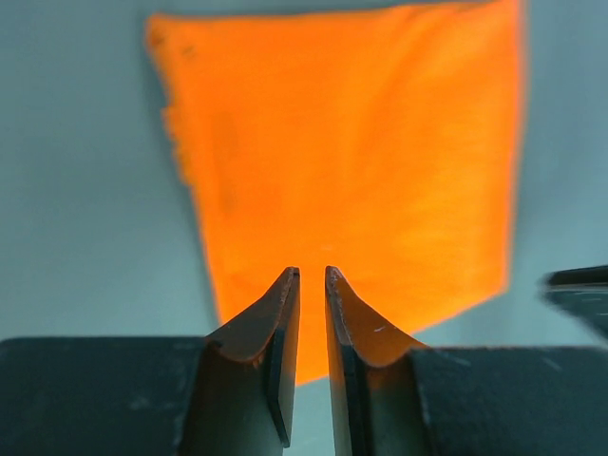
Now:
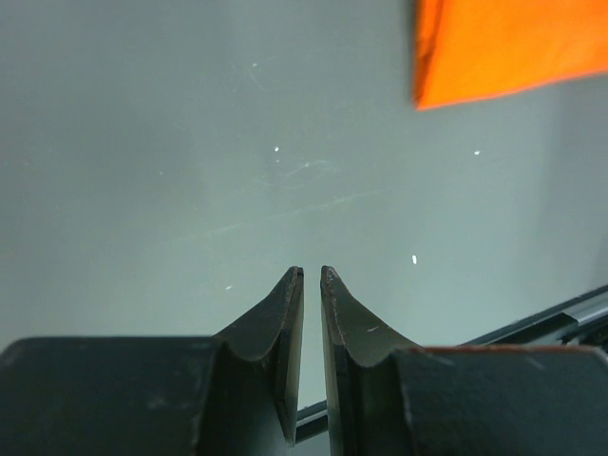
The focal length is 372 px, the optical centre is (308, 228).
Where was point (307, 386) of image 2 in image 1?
out of view
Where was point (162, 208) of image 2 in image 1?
out of view
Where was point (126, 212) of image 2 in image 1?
out of view
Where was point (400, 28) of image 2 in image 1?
hidden
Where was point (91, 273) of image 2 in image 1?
out of view
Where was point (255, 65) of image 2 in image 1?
hidden
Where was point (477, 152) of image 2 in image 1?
hidden
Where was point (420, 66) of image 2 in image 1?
hidden
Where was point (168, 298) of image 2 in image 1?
out of view
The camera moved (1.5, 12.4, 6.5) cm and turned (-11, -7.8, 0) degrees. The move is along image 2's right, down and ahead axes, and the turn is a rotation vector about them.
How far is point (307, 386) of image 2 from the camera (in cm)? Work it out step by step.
In image 1: out of view, so can't triangulate
Depth by eye ≈ 30.4 cm
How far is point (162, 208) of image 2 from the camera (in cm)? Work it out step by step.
In image 1: out of view, so can't triangulate
Depth by eye ≈ 20.0 cm
